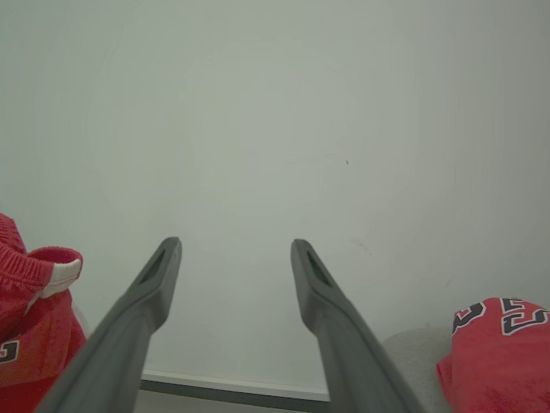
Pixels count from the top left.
Depth to the jersey near 521,355, please.
[A] 5.6 centimeters [B] 12.2 centimeters [C] 26.3 centimeters
=> [C] 26.3 centimeters
If I drew a straight line from the jersey near 521,355 to point 417,55, how long would it be?
[A] 84.5 centimeters [B] 24.8 centimeters [C] 45.7 centimeters
=> [C] 45.7 centimeters
Point 30,128 or point 417,55: which one is nearer the camera?
[A] point 417,55 [B] point 30,128
=> [A] point 417,55
